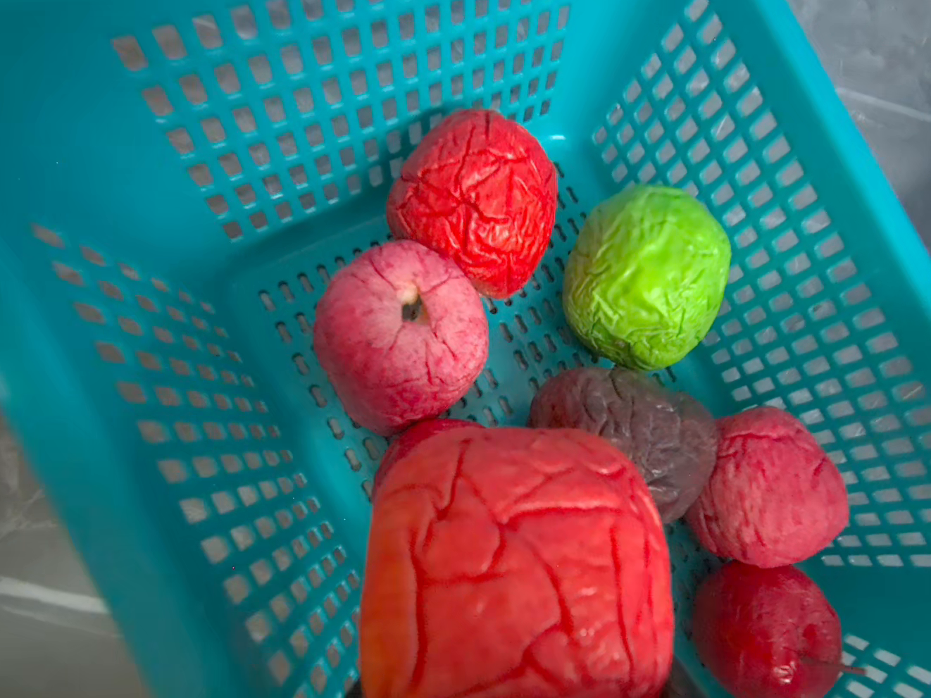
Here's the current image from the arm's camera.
For the wrinkled red apple seen at (516, 603) versus the teal basket seen at (84, 428) in the camera frame, the vertical direction is down.
In the image, the sideways direction away from the teal basket seen at (84, 428) for the gripper is right.
Since the wrinkled red apple seen at (516, 603) won't move, the teal basket seen at (84, 428) must go to the right in the image to meet it.
